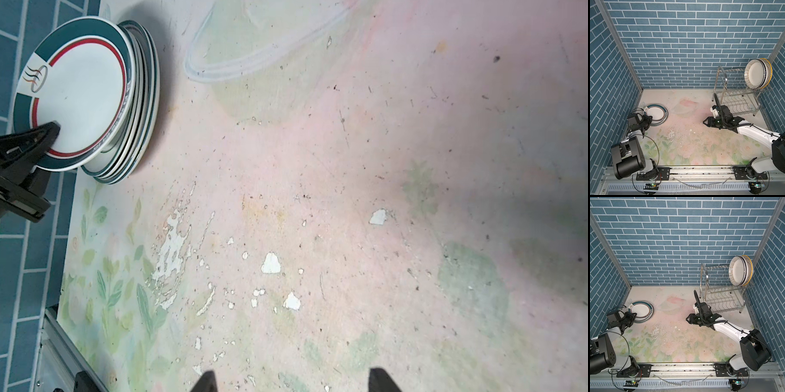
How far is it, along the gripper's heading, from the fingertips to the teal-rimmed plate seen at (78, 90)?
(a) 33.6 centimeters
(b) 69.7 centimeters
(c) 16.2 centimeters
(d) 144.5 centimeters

(a)

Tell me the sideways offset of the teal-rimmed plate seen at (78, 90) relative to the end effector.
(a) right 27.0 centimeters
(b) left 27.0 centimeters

(b)

